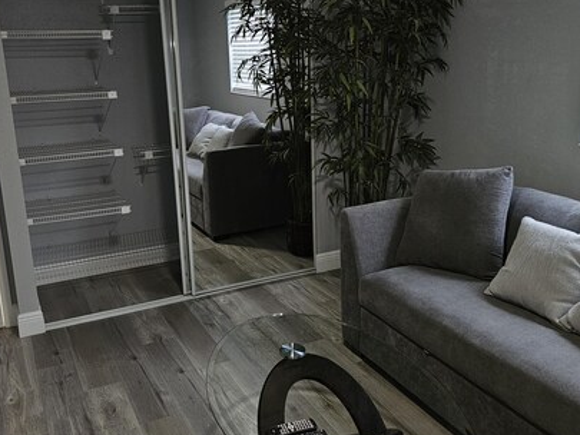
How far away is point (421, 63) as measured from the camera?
374cm

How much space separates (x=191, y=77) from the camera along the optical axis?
3819 mm

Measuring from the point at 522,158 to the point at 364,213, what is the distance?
93cm

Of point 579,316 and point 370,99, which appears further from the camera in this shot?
point 370,99

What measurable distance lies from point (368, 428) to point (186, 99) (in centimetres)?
241

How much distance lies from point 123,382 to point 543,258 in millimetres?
1959

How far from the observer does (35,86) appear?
381 cm

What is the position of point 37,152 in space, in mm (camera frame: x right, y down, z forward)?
(-1595, -413, 3867)

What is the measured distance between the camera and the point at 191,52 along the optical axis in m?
3.80

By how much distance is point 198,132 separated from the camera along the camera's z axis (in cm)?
413

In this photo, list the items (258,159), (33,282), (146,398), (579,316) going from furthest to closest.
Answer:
1. (258,159)
2. (33,282)
3. (146,398)
4. (579,316)

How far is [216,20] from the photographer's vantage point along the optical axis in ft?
12.8

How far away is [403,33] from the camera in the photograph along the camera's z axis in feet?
11.7

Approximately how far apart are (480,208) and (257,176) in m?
2.07

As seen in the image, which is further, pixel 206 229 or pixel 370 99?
pixel 206 229

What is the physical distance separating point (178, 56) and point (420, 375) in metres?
2.21

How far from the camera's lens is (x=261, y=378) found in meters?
2.28

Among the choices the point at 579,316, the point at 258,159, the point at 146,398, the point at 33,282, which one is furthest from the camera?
the point at 258,159

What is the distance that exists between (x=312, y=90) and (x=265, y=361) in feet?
6.58

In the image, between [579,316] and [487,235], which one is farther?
[487,235]

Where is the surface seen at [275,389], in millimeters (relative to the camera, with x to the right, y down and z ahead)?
(-51, 608, 2193)

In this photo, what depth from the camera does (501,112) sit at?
332 cm

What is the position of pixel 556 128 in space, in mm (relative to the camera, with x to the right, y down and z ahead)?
(1307, -440, 3031)
